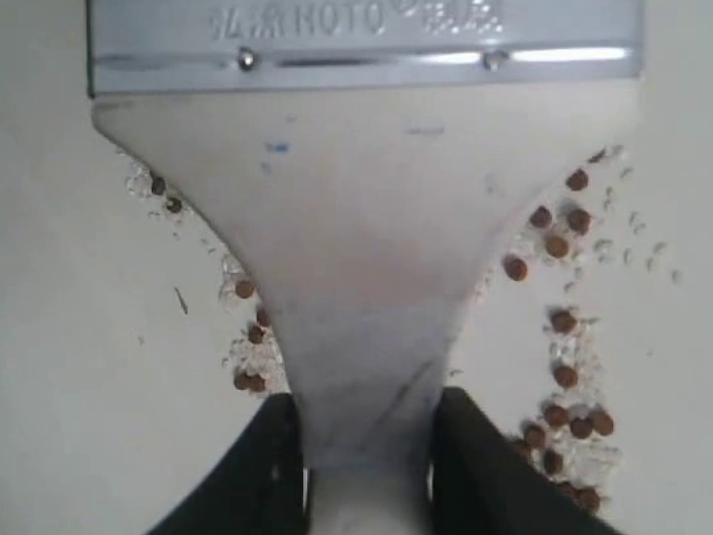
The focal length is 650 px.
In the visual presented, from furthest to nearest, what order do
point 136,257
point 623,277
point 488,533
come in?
point 136,257 > point 623,277 > point 488,533

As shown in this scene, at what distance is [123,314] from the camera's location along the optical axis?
1.087 ft

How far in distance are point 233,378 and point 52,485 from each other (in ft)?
0.440

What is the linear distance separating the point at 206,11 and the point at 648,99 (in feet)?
0.592

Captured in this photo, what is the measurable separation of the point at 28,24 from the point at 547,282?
1.013 ft

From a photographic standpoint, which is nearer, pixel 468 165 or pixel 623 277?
pixel 468 165

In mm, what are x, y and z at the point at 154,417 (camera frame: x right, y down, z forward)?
(-98, 73, 323)

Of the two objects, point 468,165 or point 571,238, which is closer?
point 468,165

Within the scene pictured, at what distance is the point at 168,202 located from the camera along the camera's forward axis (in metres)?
0.315

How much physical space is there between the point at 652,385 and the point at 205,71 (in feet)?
0.630

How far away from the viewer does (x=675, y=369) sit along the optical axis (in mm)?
222

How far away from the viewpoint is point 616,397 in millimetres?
230

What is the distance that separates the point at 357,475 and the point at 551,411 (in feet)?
0.497

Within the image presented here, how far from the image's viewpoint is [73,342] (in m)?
0.347

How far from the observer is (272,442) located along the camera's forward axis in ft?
0.324

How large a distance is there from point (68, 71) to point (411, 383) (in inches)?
12.42

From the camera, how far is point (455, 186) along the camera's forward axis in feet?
0.313

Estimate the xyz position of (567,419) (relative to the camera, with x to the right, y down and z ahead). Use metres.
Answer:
(0.075, 0.054, 0.236)

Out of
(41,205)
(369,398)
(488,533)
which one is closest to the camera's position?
(488,533)

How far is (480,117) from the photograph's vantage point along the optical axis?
9.3cm

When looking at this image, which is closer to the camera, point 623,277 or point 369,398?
point 369,398

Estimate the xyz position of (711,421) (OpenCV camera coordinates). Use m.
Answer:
(0.116, 0.050, 0.218)

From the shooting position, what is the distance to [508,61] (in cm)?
9.2
